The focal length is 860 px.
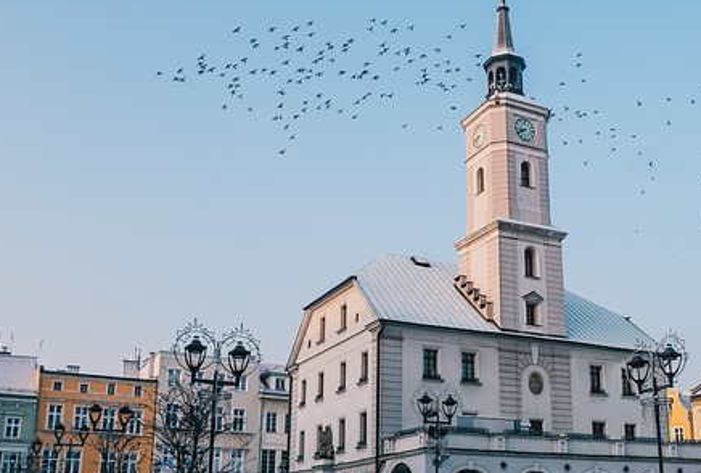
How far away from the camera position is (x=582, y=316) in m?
52.1

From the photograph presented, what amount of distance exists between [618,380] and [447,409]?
61.2 feet

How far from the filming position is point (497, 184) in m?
48.8

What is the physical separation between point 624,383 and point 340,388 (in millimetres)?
16434

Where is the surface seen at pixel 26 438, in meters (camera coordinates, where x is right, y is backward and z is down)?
(-23.32, -63.61, 14.58)

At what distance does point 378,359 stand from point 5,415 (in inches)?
1342

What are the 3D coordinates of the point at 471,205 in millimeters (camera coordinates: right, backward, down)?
(7196, -50850, -1854)

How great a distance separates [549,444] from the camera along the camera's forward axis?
40396 millimetres

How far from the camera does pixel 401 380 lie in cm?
4292

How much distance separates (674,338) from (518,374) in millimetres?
22730

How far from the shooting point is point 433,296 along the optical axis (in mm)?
47827

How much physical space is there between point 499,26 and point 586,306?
18.3 meters

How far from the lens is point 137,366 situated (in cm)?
7462

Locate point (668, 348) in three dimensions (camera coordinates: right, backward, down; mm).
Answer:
(8150, -21698, 2870)

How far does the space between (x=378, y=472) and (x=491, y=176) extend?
18.1m

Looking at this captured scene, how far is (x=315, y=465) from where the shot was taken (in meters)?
48.0

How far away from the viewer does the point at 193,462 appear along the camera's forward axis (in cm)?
2271

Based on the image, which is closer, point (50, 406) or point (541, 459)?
point (541, 459)

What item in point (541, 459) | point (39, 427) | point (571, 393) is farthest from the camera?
point (39, 427)

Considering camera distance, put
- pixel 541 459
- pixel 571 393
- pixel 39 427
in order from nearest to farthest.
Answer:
1. pixel 541 459
2. pixel 571 393
3. pixel 39 427

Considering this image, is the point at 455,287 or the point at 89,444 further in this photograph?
the point at 89,444

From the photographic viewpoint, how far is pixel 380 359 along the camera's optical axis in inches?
1685

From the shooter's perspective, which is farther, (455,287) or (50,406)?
(50,406)
